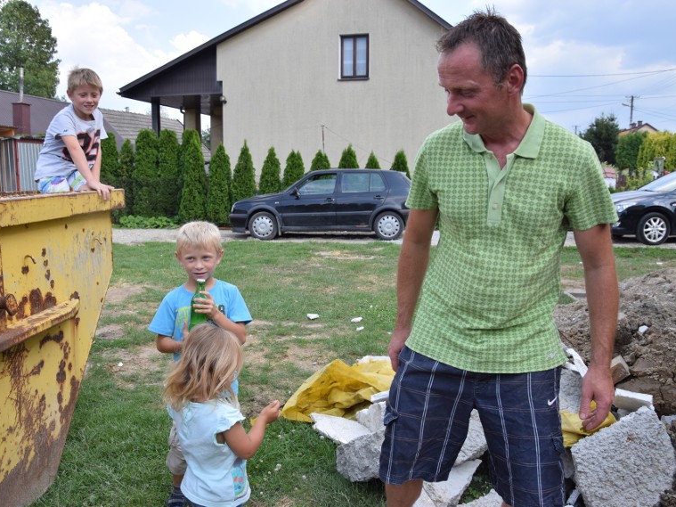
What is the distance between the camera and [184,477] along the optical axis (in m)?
2.48

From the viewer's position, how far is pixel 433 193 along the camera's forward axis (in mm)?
2181

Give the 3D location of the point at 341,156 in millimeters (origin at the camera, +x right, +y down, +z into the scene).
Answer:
(102, -2841, 18459)

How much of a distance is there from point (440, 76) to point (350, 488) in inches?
80.1

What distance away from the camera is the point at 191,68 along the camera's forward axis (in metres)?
20.4

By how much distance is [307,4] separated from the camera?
19657 millimetres

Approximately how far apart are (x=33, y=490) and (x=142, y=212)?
15.4m

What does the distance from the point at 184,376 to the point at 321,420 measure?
1490 millimetres

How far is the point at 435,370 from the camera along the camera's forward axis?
6.78 feet

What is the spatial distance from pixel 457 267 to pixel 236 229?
12539 mm

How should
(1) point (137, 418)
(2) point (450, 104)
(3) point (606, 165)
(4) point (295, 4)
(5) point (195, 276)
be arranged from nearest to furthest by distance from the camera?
1. (2) point (450, 104)
2. (5) point (195, 276)
3. (1) point (137, 418)
4. (4) point (295, 4)
5. (3) point (606, 165)

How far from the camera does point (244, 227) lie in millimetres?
14124

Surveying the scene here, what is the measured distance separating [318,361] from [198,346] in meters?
2.77

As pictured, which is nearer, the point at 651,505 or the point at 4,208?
the point at 4,208

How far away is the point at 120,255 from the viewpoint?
1075 cm

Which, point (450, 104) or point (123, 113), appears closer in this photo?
point (450, 104)

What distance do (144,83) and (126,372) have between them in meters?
17.9

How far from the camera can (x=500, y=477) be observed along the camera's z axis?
2072mm

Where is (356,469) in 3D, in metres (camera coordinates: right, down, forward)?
(0.09, 1.04, 3.06)

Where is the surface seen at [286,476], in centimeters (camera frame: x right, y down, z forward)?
(-27, 114, 323)

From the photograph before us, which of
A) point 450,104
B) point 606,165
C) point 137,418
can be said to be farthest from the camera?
point 606,165

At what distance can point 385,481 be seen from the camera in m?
2.19

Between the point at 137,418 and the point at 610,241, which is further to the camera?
the point at 137,418
